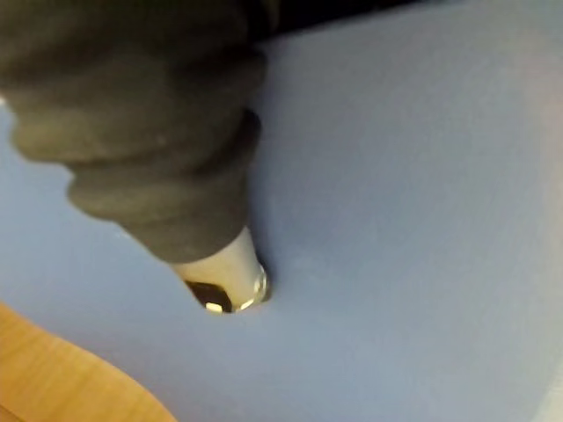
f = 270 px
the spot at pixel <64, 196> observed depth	12.5 centimetres.
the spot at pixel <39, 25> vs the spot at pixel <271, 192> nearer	The spot at pixel <39, 25>.
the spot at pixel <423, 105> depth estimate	6.6 centimetres.
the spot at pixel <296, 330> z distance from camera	10.6 centimetres.
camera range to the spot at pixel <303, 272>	9.0 centimetres.
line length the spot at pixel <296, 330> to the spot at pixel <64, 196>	12.3 centimetres.
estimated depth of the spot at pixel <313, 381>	11.7 centimetres.
